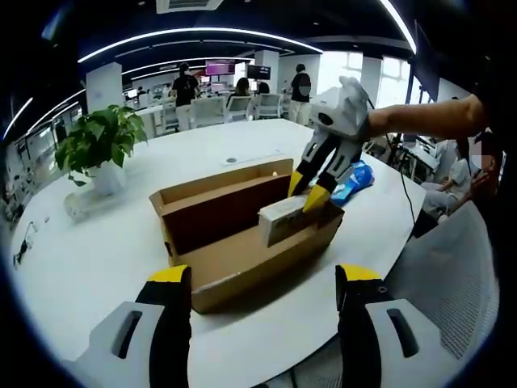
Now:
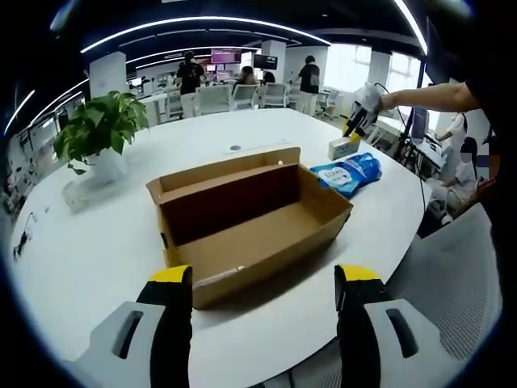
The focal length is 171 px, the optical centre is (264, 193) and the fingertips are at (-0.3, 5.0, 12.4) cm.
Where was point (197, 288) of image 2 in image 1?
[198, 293]
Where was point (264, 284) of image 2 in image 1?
[262, 289]
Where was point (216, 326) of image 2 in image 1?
[218, 329]
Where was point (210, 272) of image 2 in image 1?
[211, 279]
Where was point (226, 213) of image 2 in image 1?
[225, 223]
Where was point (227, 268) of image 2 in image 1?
[227, 274]
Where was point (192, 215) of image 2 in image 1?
[194, 225]
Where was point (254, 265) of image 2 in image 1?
[251, 270]
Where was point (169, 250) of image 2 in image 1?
[172, 258]
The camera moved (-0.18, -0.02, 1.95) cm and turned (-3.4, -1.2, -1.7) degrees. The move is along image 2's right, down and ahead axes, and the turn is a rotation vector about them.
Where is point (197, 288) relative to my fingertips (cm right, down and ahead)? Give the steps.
Match in image 1: (198, 293)
Lens distortion: too large to triangulate
Estimated depth ≈ 15.3 cm
Right of the camera ≈ -7.2 cm
Down from the camera ≈ 10.3 cm
From the fingertips = (right, down, depth) - fingertips = (-7.2, 10.3, 15.3) - (-0.3, 5.0, 12.4) = (-6.9, 5.3, 2.9) cm
Between the fingers? no
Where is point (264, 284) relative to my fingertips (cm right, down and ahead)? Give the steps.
Match in image 1: (262, 289)
Lens distortion: too large to triangulate
Estimated depth ≈ 24.1 cm
Right of the camera ≈ 0.0 cm
Down from the camera ≈ 14.4 cm
From the fingertips = (right, down, depth) - fingertips = (0.0, 14.4, 24.1) - (-0.3, 5.0, 12.4) = (0.3, 9.4, 11.7) cm
Between the fingers? no
